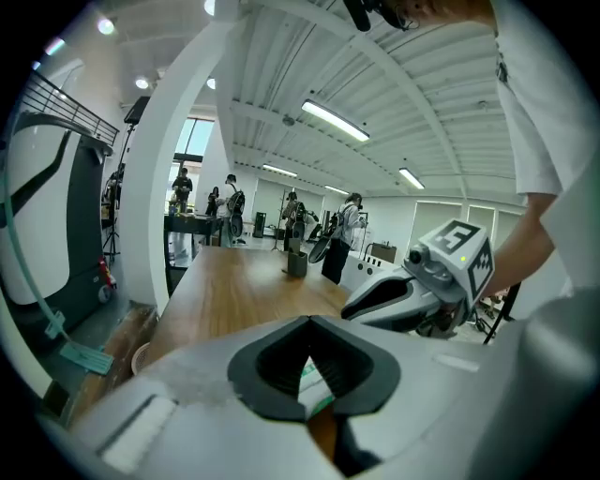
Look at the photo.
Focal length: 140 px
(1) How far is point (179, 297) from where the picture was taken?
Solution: Point (179, 297) sits about 29.7 cm away.
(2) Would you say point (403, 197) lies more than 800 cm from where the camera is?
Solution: no
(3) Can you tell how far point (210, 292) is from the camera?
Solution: Estimated at 37.0 cm.
